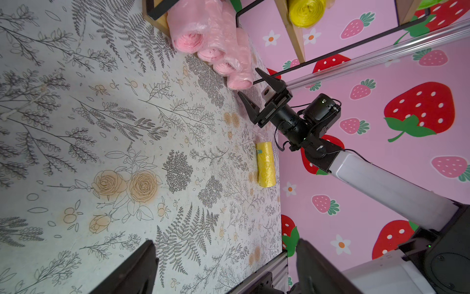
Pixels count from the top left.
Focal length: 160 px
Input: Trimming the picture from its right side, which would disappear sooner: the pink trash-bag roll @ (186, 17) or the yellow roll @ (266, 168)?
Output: the yellow roll
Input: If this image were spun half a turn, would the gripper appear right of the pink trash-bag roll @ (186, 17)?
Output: no
